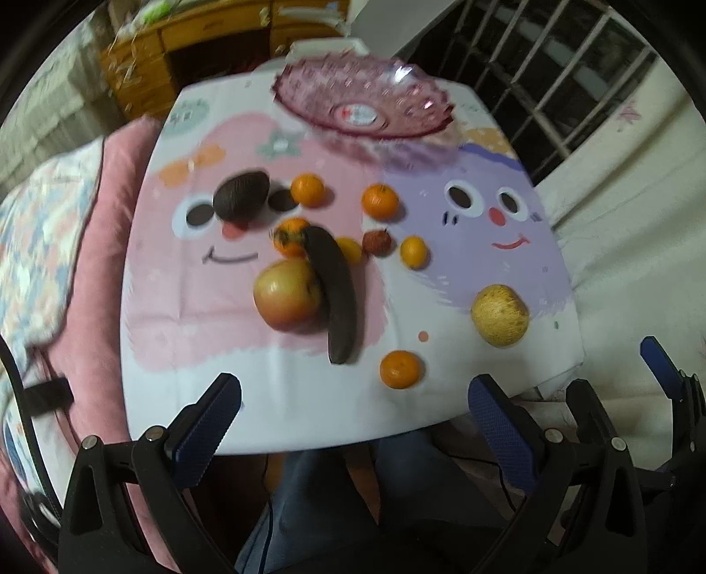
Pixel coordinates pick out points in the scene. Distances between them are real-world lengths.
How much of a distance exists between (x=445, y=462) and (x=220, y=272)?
439 mm

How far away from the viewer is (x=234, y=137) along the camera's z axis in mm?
337

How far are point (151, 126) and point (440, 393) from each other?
3.040 ft

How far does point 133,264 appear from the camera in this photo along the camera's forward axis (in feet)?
0.883

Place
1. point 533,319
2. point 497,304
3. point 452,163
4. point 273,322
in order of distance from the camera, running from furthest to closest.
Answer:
point 452,163
point 533,319
point 497,304
point 273,322

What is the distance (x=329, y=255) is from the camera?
0.785 ft

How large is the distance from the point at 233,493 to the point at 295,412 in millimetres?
895

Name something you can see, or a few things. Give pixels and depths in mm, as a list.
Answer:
- small yellow fruit (351, 250): 282 mm
- avocado (241, 194): 256 mm
- pink bowl (363, 99): 387 mm
- dark banana (334, 291): 258 mm
- persimmon (288, 235): 203 mm

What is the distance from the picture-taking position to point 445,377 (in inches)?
11.22

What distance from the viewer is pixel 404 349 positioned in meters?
0.288

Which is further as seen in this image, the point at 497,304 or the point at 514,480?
the point at 497,304

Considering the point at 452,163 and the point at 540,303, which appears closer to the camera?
the point at 540,303

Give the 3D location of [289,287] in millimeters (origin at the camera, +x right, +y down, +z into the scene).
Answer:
(-52, -10, 225)

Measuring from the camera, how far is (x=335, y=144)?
13.83 inches

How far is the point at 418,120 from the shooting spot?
13.96 inches

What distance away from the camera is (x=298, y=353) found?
0.273 meters

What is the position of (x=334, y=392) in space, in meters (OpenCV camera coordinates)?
(-0.017, 0.095, 0.267)

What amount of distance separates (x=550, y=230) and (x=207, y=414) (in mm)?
519
